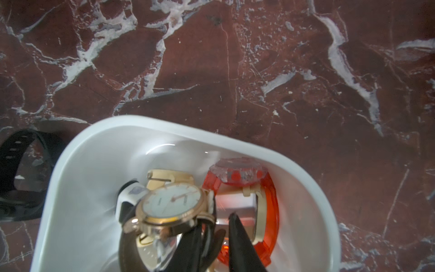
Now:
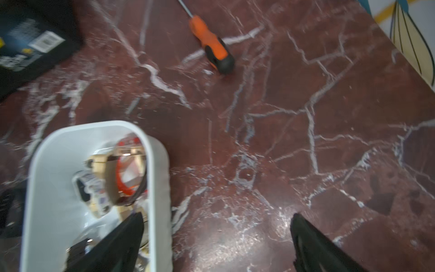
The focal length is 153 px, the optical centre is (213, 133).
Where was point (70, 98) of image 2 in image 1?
[166, 16]
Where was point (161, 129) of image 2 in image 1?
[317, 145]
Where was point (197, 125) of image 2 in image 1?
[383, 167]
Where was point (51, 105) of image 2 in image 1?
[126, 11]
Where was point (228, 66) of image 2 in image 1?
out of view
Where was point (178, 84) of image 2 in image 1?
[374, 83]
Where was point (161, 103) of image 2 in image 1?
[332, 101]
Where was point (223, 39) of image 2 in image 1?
out of view
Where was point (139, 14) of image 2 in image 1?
out of view
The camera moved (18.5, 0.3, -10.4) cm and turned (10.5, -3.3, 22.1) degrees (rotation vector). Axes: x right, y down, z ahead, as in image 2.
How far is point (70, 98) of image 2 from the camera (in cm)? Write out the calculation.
Match in image 1: (166, 16)
Lens distortion: small, but non-square pixels can throw off triangulation
Depth ~ 27.5 cm
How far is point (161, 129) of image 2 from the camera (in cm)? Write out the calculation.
Match in image 1: (317, 145)
Lens distortion: small
With the camera's turn undone = (317, 145) rotated by (-10.5, 3.3, -22.1) degrees = (333, 130)
Parallax in x = 333 - 161 = 172 px
Pixels from centre = 333 - 213 = 120 px
Depth = (focal length * move right - pixels from centre * move ahead) / parallax = (153 * 18.5 - 120 * (-10.4)) / 172 = (2830.5 - (-1248)) / 172 = 4078.5 / 172 = 23.7 cm
